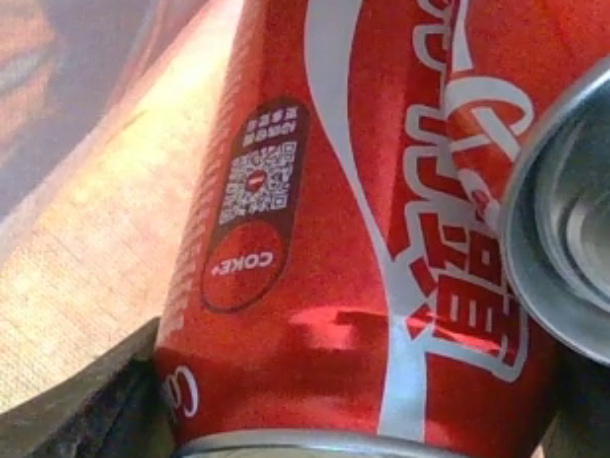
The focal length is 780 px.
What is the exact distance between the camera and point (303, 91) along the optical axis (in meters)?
0.113

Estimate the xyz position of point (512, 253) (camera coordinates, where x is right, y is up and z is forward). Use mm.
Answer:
(22, -3, 79)

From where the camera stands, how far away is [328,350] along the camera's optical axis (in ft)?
0.319

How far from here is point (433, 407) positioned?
9.5cm

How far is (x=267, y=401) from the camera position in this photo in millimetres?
99

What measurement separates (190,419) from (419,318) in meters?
0.035

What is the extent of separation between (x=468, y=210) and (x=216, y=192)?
0.039 m

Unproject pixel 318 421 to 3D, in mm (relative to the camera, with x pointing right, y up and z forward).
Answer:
(2, -24, 96)

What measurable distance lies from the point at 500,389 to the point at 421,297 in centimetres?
1.6

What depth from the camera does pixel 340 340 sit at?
0.319ft

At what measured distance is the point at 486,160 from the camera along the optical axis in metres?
0.077

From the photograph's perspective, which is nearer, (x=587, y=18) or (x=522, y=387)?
(x=587, y=18)

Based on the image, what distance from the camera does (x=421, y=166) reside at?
0.104 m

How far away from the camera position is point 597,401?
4.25 inches

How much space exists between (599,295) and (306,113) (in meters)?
0.051

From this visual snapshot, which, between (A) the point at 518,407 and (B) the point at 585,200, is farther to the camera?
(A) the point at 518,407

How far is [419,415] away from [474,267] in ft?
0.067

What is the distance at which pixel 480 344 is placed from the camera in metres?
0.098

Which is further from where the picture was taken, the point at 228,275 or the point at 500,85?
the point at 228,275

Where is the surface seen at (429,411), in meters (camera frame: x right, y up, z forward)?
(0.016, -0.023, 0.095)

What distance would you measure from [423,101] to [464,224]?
0.019 meters
